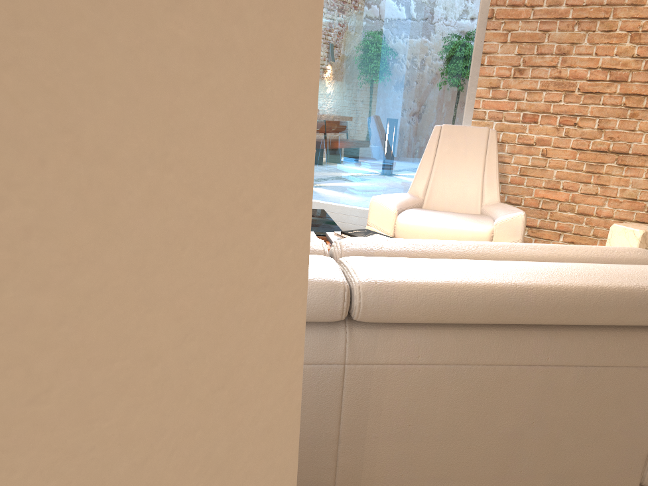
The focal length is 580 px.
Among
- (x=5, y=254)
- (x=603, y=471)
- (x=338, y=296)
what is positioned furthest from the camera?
(x=603, y=471)

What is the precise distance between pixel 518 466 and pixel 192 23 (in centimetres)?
120

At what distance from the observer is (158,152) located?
0.49 metres

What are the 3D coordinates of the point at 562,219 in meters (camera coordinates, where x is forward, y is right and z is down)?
(4.43, 1.79, -0.17)

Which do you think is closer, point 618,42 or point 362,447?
point 362,447

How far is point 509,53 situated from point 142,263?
14.8 ft

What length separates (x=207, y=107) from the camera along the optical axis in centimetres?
53

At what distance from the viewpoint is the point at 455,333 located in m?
1.21

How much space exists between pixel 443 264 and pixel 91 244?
3.07 feet

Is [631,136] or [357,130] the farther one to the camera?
[357,130]

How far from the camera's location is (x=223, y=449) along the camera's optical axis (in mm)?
617

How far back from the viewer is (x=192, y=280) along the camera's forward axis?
1.77ft

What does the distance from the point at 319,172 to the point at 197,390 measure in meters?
5.10

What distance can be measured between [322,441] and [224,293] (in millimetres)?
729

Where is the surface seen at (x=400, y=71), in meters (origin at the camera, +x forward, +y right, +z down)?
(5.06, 0.62, -1.37)

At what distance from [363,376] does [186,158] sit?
2.54ft

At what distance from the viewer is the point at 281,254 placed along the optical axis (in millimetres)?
658

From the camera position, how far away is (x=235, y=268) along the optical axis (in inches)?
23.3

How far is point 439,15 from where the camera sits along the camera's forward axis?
4.84m

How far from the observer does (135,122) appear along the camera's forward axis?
0.46 meters

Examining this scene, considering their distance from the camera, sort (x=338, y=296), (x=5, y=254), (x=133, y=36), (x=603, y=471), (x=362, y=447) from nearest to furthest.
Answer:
(x=5, y=254) < (x=133, y=36) < (x=338, y=296) < (x=362, y=447) < (x=603, y=471)

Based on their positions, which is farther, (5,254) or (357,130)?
(357,130)

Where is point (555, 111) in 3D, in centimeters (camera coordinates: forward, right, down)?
(438, 166, -92)
